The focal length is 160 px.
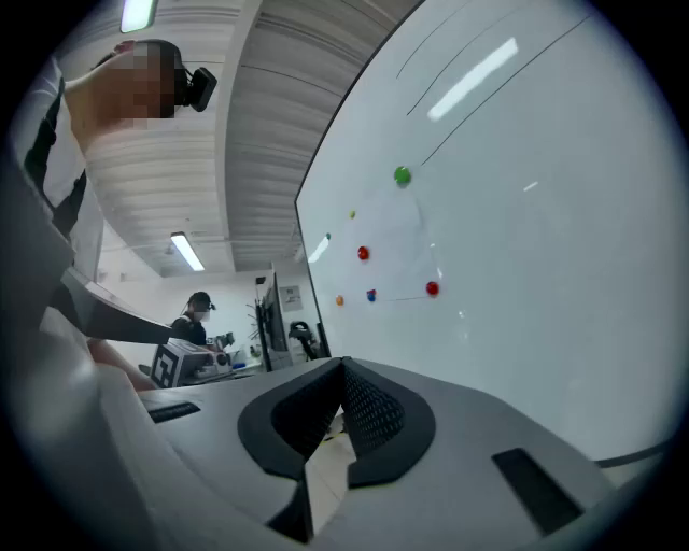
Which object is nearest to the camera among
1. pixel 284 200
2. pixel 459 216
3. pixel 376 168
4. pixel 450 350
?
pixel 459 216

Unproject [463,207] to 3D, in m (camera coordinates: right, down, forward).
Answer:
(0.162, -0.091, 0.179)

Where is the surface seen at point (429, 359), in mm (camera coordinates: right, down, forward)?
(159, 157, 259)

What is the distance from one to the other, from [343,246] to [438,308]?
0.304 metres

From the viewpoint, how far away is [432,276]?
9.43 inches

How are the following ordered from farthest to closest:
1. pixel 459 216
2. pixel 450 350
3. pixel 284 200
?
1. pixel 284 200
2. pixel 450 350
3. pixel 459 216

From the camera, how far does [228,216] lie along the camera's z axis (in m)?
1.962

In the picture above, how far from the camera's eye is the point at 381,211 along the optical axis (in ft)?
1.029

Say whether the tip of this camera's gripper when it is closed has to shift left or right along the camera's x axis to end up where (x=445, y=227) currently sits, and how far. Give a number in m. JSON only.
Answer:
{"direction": "right", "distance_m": 0.156}

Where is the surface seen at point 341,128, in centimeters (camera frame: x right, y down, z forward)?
(-0.3, -42.7, 37.7)

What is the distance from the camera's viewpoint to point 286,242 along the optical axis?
306.5 cm

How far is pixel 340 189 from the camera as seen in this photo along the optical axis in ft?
1.421

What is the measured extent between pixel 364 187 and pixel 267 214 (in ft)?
7.776

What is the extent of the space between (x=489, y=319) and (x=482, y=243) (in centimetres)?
10.0

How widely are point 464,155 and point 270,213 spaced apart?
8.448 feet

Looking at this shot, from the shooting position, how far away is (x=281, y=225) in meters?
2.585

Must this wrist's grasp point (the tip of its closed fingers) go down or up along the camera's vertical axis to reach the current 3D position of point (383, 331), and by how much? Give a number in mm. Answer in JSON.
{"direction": "down", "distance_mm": 81}

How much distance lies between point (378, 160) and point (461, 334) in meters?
0.354

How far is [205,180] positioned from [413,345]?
238.0 cm

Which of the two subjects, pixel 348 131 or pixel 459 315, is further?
pixel 348 131

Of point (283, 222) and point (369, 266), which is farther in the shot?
point (283, 222)

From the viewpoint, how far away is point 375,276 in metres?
0.362

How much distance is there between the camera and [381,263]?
1.107 feet

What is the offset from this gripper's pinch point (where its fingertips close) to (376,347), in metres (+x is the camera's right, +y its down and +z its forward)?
(0.093, 0.133, 0.288)

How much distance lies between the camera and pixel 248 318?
2.833m

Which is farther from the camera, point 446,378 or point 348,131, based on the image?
point 348,131

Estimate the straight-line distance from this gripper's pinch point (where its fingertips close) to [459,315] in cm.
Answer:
20.6
